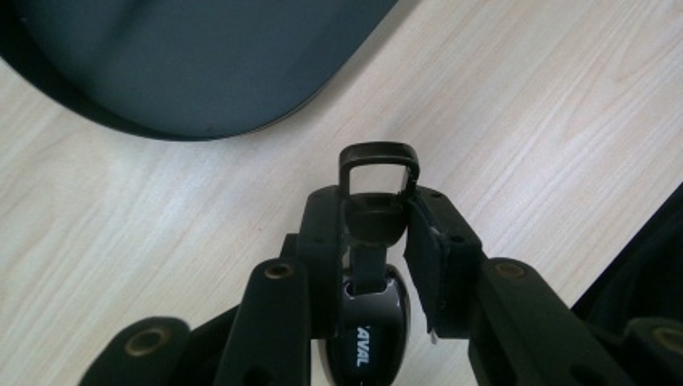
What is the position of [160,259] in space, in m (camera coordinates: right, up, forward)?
(-0.086, -0.032, 0.167)

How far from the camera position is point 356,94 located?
16.5 cm

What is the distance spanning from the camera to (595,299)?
0.860 ft

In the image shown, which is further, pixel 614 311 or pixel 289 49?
pixel 614 311

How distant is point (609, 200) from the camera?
0.188 meters

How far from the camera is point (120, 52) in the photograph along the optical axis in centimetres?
14.9

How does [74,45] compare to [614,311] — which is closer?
[74,45]

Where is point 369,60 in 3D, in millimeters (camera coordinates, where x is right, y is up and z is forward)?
(14, 62, 163)

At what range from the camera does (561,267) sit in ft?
0.628

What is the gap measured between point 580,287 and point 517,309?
17.3 cm

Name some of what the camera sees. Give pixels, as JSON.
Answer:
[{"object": "black key fob", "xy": [366, 320]}]

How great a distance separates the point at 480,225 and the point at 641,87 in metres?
0.111

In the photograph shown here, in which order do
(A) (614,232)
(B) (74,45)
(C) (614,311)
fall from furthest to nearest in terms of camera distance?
(C) (614,311), (A) (614,232), (B) (74,45)

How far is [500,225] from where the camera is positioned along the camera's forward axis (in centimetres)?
18.4

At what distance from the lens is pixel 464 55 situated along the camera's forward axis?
0.168 m

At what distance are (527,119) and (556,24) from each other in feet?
0.156

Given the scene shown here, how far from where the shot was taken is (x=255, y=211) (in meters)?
0.168

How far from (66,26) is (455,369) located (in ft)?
0.822
